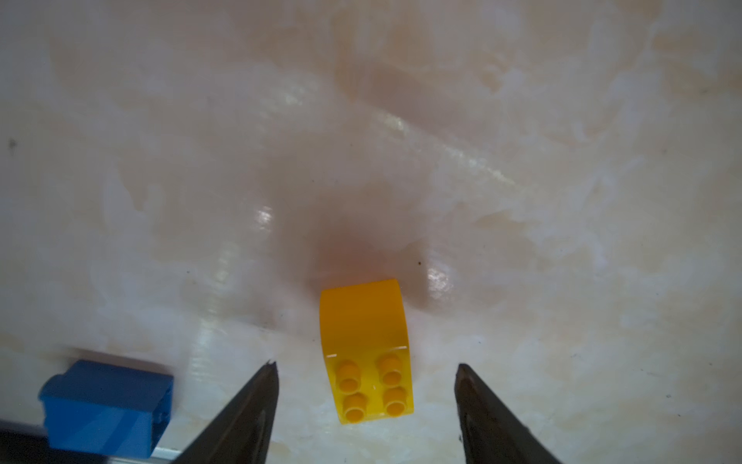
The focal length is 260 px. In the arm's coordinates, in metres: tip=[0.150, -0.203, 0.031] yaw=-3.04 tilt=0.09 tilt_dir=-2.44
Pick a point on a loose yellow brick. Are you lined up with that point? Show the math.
Loose yellow brick: pixel (367, 349)
Where the gripper would land: (362, 367)
Offset right in the picture ≈ 0.002 m
Offset up in the picture ≈ 0.007 m
Picture right, in the arm's axes = (cos(yaw), sin(yaw)) = (cos(-3.04), sin(-3.04)) = (-0.995, -0.101)
Picture up, in the arm's axes = (-sin(yaw), cos(yaw)) = (0.101, -0.995)
Move = offset right * picture right + offset up * picture up = 0.002 * (-0.995, -0.101) + 0.007 * (0.101, -0.995) = (-0.001, -0.007) m
New position = tip + move = (0.150, -0.203) + (-0.001, -0.007) = (0.149, -0.210) m
Length of the move = sqrt((-0.001)^2 + (-0.007)^2) = 0.007 m
Lined up (within 0.02 m)? 0.007 < 0.02, so yes
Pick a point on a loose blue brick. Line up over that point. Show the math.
Loose blue brick: pixel (106, 405)
Where the gripper would land: (362, 367)
Offset right in the picture ≈ -0.102 m
Offset up in the picture ≈ -0.018 m
Picture right, in the arm's axes = (cos(yaw), sin(yaw)) = (cos(-3.04), sin(-3.04)) = (-0.995, -0.101)
Picture up, in the arm's axes = (-sin(yaw), cos(yaw)) = (0.101, -0.995)
Move = offset right * picture right + offset up * picture up = -0.102 * (-0.995, -0.101) + (-0.018) * (0.101, -0.995) = (0.100, 0.028) m
New position = tip + move = (0.150, -0.203) + (0.100, 0.028) = (0.250, -0.175) m
Length of the move = sqrt(0.100^2 + 0.028^2) = 0.104 m
Lined up before the move (within 0.02 m)? 0.104 >= 0.02, so no
